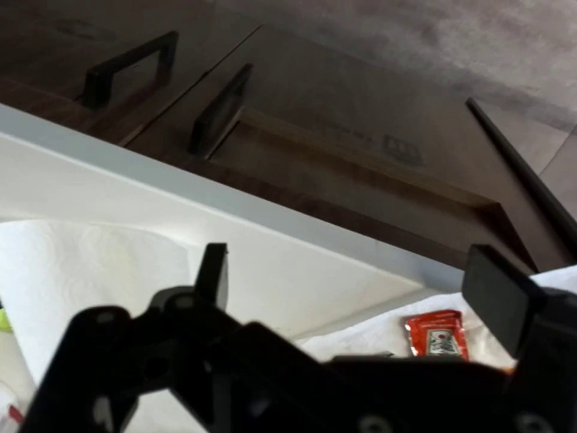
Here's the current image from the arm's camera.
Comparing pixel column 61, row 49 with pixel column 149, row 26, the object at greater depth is pixel column 149, row 26.
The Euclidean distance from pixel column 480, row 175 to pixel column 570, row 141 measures 639 mm.
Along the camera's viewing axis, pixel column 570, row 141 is 1091 mm out.
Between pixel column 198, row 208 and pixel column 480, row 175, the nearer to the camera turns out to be pixel column 198, row 208.
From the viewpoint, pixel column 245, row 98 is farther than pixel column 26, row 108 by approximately 198 mm.
